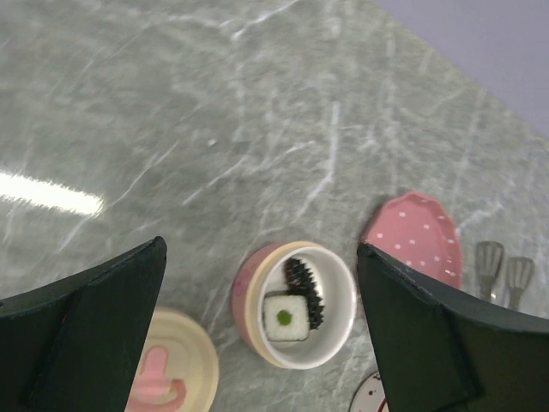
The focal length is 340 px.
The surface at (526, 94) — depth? 0.598 m
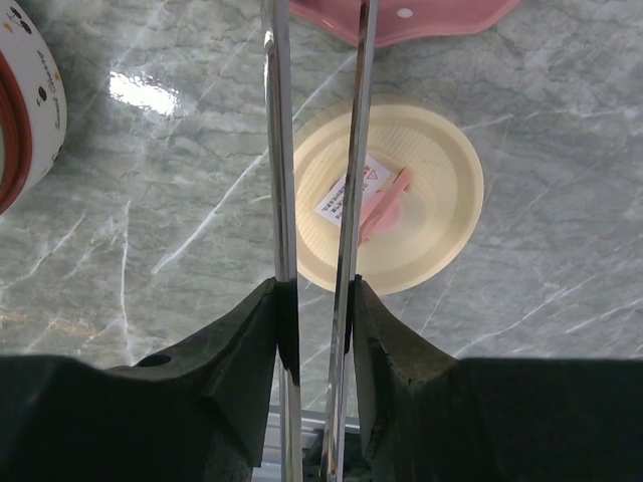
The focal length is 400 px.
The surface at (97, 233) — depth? 0.221 m
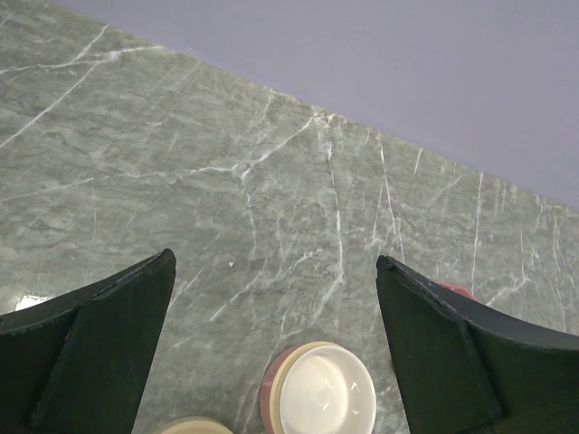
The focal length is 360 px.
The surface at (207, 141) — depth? 0.449 m
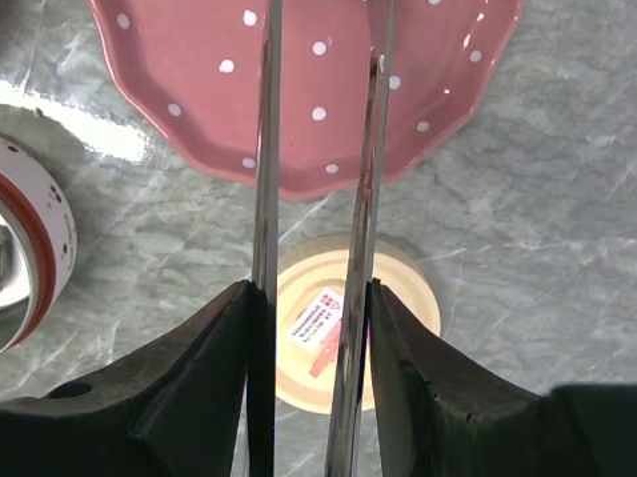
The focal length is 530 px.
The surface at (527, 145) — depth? 0.293 m
